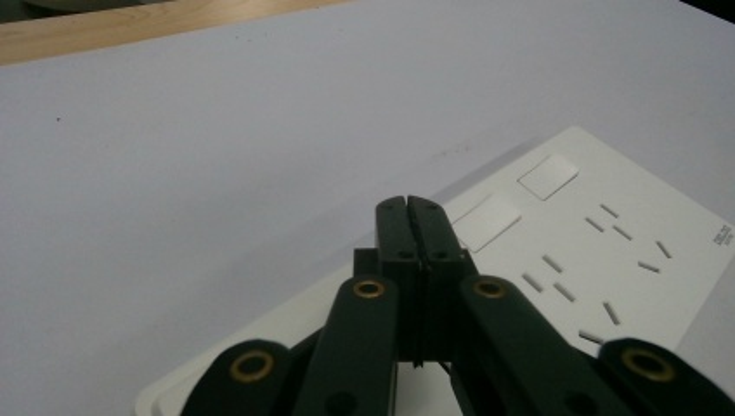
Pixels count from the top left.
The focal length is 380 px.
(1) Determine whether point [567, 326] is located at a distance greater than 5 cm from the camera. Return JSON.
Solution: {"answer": true}
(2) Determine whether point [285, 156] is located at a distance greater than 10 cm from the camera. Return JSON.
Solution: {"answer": true}
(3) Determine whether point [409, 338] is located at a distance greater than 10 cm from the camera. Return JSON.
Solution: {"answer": false}
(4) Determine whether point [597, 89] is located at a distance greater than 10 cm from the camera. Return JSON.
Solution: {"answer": true}
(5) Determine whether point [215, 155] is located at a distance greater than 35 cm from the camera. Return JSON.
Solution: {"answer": false}
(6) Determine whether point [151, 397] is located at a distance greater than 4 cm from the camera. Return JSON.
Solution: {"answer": true}
